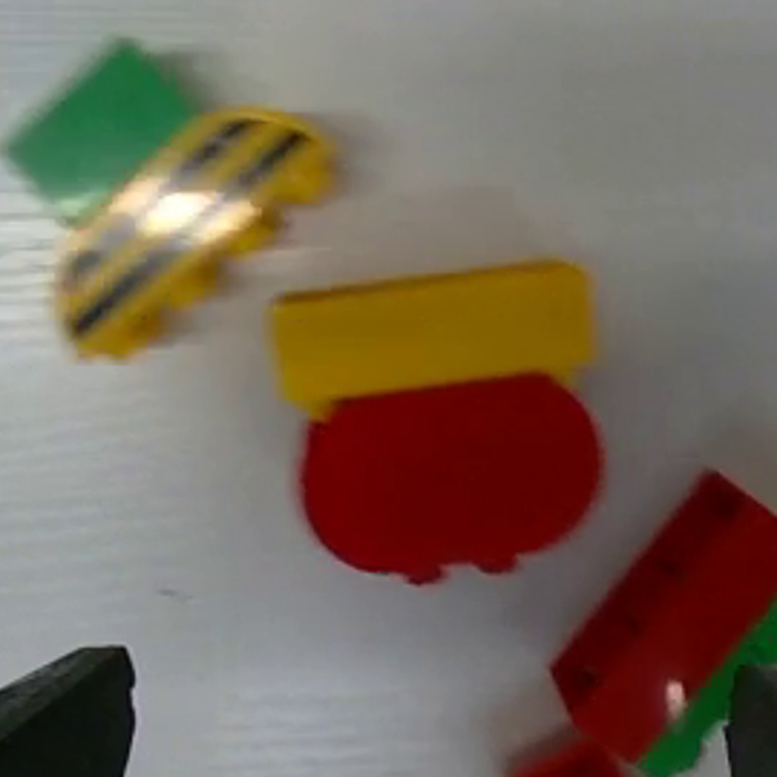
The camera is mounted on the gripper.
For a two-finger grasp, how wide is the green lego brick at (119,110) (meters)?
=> About 0.019 m
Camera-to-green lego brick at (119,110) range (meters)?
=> About 0.204 m
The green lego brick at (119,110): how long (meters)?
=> About 0.032 m
